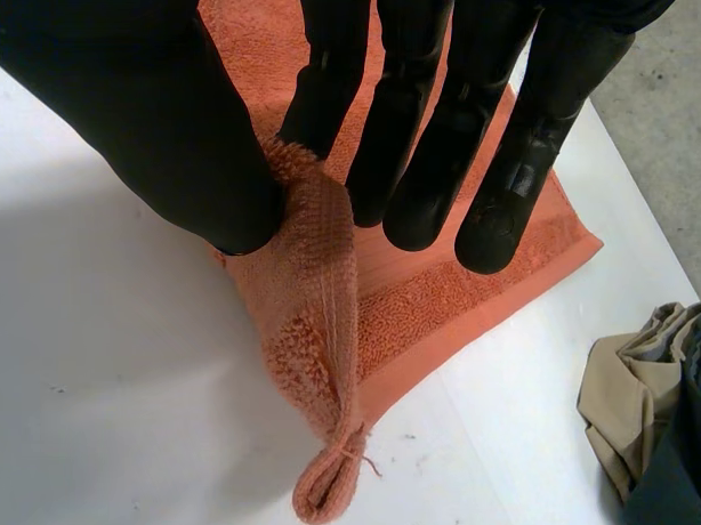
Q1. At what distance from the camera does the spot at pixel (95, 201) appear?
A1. 141 millimeters.

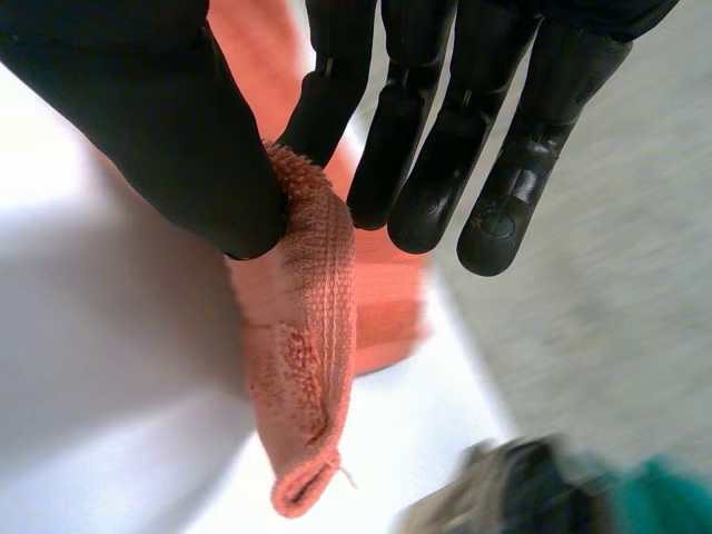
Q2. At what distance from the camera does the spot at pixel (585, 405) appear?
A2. 555 millimeters.

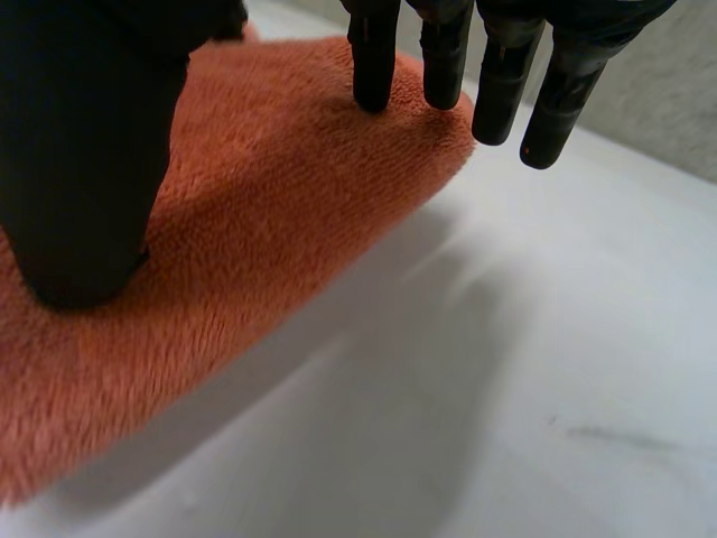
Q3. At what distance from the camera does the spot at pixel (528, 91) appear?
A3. 601 millimeters.

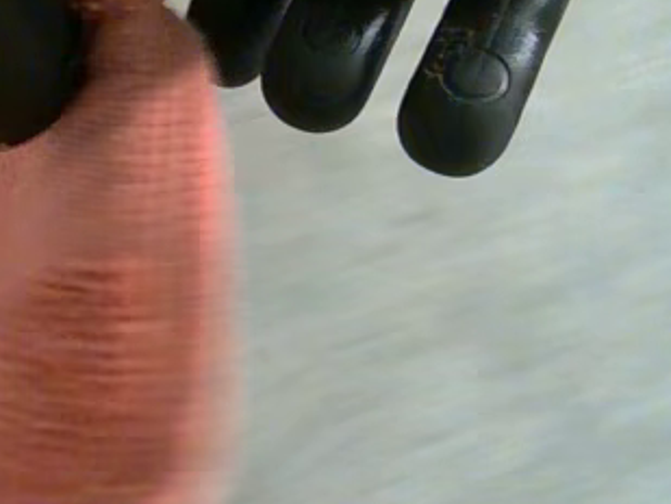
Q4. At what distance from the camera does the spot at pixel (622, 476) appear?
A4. 672 millimeters.

